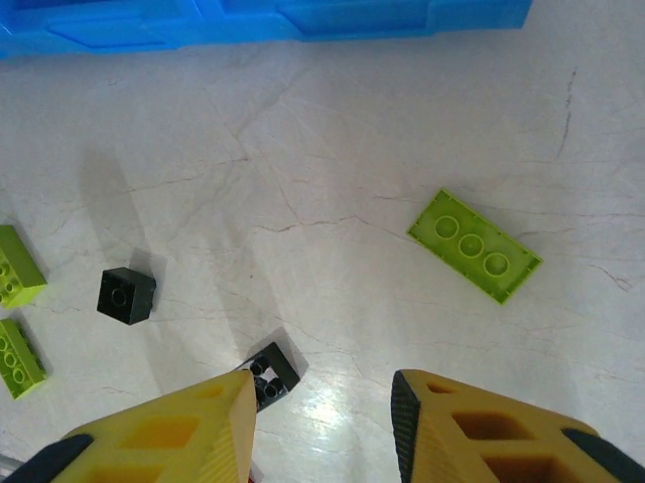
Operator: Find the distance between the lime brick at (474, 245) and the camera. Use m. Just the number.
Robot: 0.213
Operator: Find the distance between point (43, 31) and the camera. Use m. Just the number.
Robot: 0.237
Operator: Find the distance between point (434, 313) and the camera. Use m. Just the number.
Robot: 0.231
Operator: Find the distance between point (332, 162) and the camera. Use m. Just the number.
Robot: 0.243
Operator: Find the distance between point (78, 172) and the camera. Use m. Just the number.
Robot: 0.310
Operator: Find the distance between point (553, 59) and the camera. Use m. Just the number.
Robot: 0.201
